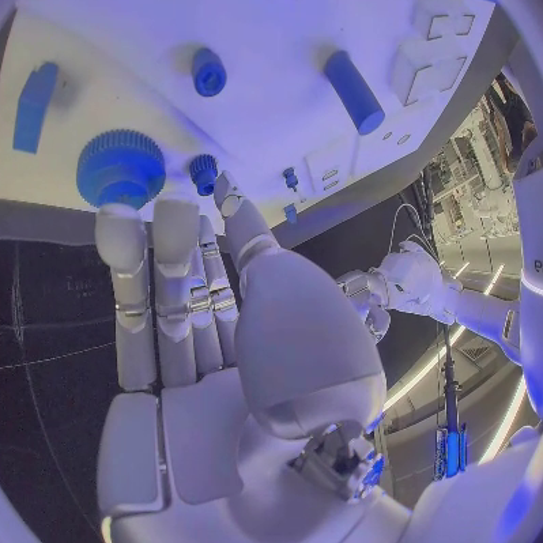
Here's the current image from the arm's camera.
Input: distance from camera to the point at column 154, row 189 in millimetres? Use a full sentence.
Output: From the lens, the point at column 154, row 189 is about 107 millimetres away.
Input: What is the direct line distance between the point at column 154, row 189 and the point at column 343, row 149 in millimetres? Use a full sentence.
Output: Taking depth into account, the point at column 154, row 189 and the point at column 343, row 149 are 193 millimetres apart.
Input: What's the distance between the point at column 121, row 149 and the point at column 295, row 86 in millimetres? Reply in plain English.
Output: Straight-line distance, the point at column 121, row 149 to the point at column 295, row 86: 103 millimetres.
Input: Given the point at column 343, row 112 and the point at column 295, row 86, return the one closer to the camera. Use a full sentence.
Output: Comparing how far the point at column 343, row 112 and the point at column 295, row 86 are from the camera, the nearer is the point at column 295, row 86.
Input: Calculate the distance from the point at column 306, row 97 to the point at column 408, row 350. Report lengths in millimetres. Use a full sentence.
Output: Between the point at column 306, row 97 and the point at column 408, row 350, the distance is 1584 millimetres.
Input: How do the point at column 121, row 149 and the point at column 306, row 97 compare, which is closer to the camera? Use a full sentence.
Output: Checking the point at column 121, row 149 against the point at column 306, row 97, the one with less depth is the point at column 121, row 149.
